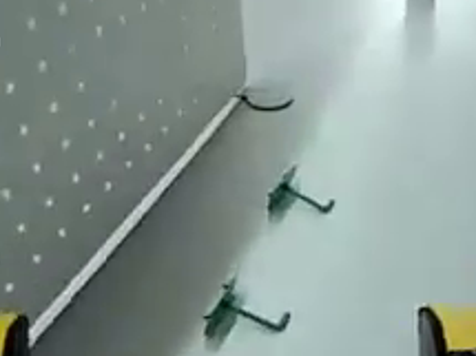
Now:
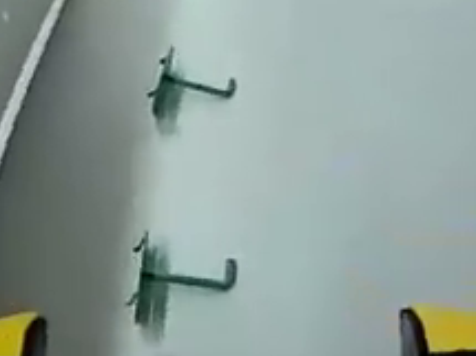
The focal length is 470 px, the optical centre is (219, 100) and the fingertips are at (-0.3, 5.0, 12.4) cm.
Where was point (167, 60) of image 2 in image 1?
[288, 175]
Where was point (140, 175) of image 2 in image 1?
[242, 249]
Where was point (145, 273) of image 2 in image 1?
[224, 302]
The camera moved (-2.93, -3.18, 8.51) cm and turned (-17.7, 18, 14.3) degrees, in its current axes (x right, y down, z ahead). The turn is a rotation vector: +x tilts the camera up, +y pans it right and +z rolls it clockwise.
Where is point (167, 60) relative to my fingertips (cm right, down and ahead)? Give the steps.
Same point in image 1: (288, 175)
Lens distortion: small
Corrected for the turn = (288, 175) rotated by (17.7, -18, -14.3) degrees = (138, 28)
Disparity in y = 28 − 60 = -32 px
Pixels from centre = 28 − 100 = -72 px
Depth = (focal length × move down − pixels from centre × move ahead) ÷ disparity = (470 × (-3.18) − (-72) × 8.51) ÷ (-32) = (-1494.6 − (-612.72)) ÷ (-32) = -881.88 ÷ (-32) = 27.6 cm
Right of the camera = (x − centre x) × depth ÷ focal length = (167 − 219) × 27.6 ÷ 470 = -3.1 cm
Down from the camera = (y − centre y) × depth ÷ focal length = (60 − 100) × 27.6 ÷ 470 = -2.3 cm
From the fingertips = (right, down, depth) − fingertips = (-3.1, -2.3, 27.6) − (-0.3, 5.0, 12.4) = (-2.8, -7.3, 15.2) cm
Between the fingers? no
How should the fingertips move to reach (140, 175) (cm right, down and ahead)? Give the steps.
Same point in image 1: (242, 249)
Lens distortion: small
Corrected for the turn = (242, 249) rotated by (17.7, -18, -14.3) degrees = (112, 110)
Disparity in y = 110 − 175 = -65 px
Pixels from centre = 110 − 100 = 10 px
Depth = (focal length × move down − pixels from centre × move ahead) ÷ disparity = (470 × (-3.18) − 10 × 8.51) ÷ (-65) = (-1494.6 − 85.1) ÷ (-65) = -1579.7 ÷ (-65) = 24.3 cm
Right of the camera ≈ -4.2 cm
Down from the camera ≈ 4.0 cm
From the fingertips = (right, down, depth) − fingertips = (-4.2, 4.0, 24.3) − (-0.3, 5.0, 12.4) = (-3.9, -1.0, 11.9) cm
Between the fingers? no
